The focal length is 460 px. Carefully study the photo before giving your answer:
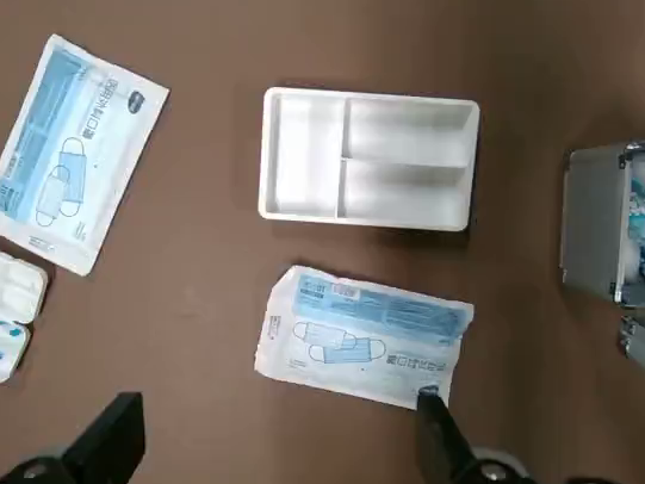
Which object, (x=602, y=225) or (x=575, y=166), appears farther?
(x=575, y=166)

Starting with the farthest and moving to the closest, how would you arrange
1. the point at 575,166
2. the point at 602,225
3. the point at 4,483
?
the point at 575,166 > the point at 602,225 > the point at 4,483

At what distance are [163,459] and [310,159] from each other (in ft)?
1.392

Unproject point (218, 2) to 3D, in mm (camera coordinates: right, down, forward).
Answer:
(-119, -273, 527)

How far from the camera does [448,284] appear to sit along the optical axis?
22.23 inches

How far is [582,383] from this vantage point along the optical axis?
0.581 m

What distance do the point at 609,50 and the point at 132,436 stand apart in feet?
2.052

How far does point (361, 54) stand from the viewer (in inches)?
21.09

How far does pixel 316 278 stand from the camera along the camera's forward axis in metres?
0.546

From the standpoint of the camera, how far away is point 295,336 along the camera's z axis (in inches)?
21.84

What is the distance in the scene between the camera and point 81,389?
569 millimetres

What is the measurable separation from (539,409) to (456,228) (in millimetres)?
263

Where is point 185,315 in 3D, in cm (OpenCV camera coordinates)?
(-16.9, 9.0, 56.2)

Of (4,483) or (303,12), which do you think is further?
(303,12)

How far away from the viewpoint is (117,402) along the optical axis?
0.126m

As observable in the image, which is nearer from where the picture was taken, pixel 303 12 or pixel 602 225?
pixel 602 225

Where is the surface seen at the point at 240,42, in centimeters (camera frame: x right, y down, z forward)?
(-9.5, -23.0, 53.2)

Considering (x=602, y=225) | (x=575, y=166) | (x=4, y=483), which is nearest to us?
(x=4, y=483)

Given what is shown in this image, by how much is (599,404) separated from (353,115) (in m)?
0.472

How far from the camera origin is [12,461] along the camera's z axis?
0.577m

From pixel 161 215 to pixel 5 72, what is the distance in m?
0.245

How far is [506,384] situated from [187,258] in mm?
423

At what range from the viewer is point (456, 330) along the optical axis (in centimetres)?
56.2
